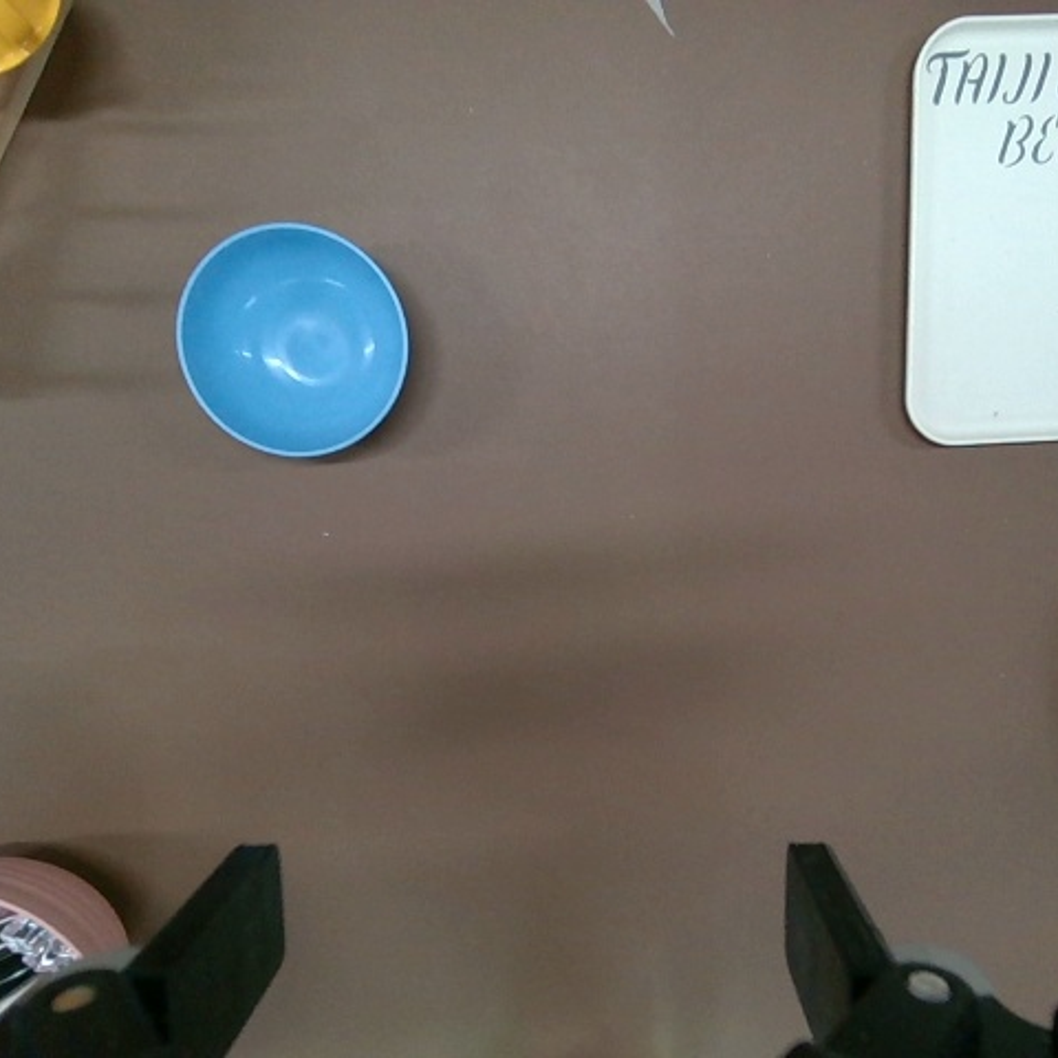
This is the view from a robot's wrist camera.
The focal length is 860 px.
left or right: which way must the blue bowl seen at (292, 329) shift to be centred horizontally in the frame? Answer: right
Based on the image, is the blue bowl seen at (292, 329) more than 200mm across? True or false? Answer: false
